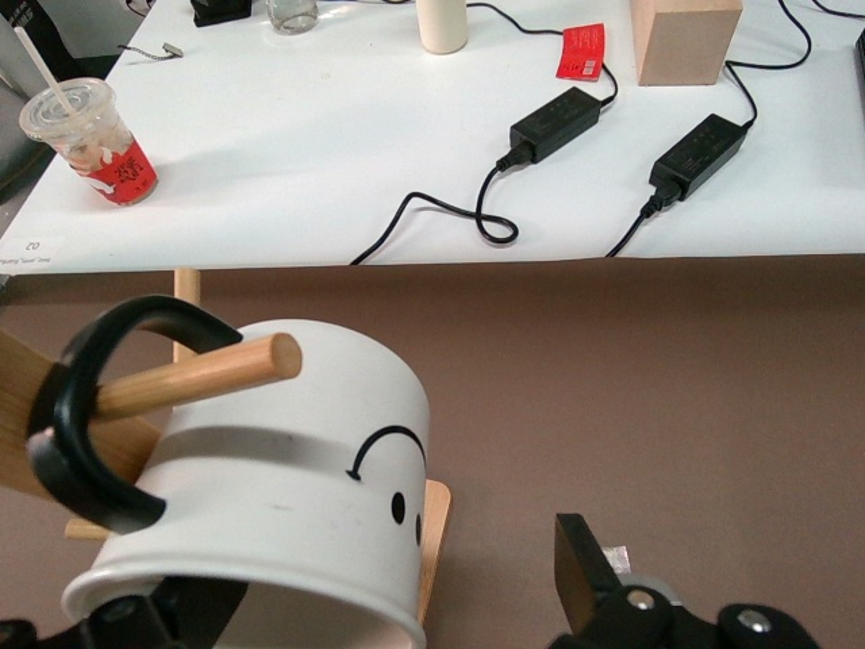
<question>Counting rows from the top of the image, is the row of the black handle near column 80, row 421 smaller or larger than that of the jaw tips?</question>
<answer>smaller</answer>
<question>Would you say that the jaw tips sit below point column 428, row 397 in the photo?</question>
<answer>yes</answer>
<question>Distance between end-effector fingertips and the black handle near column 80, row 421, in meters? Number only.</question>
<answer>0.094</answer>
